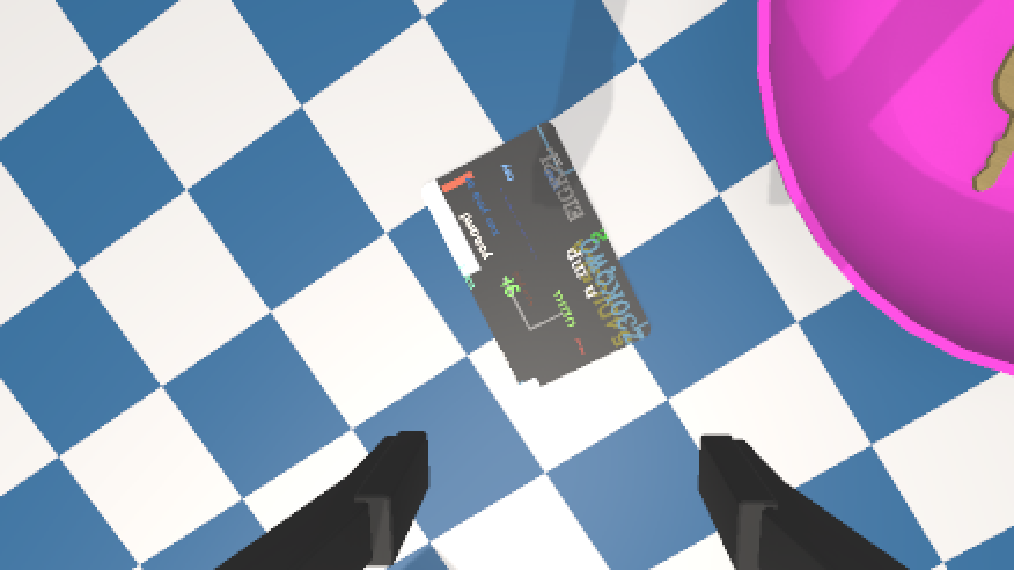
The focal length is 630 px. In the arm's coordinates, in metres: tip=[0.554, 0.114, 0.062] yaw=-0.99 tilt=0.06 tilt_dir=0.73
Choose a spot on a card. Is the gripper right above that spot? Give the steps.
Card: pixel (535, 258)
Where the gripper would land: (564, 385)
Gap right in the picture ≈ -0.011 m
Gap up in the picture ≈ 0.048 m
Picture right, in the arm's axes = (cos(yaw), sin(yaw)) = (cos(-0.99), sin(-0.99)) = (0.549, -0.836)
Picture up, in the arm's axes = (-sin(yaw), cos(yaw)) = (0.836, 0.549)
Move = gap right * picture right + gap up * picture up = -0.011 * (0.549, -0.836) + 0.048 * (0.836, 0.549) = (0.034, 0.036) m
New position = tip + move = (0.554, 0.114) + (0.034, 0.036) = (0.588, 0.150) m
Distance to move = sqrt(0.034^2 + 0.036^2) = 0.050 m
Lined up (within 0.02 m)? 0.050 >= 0.02, so no
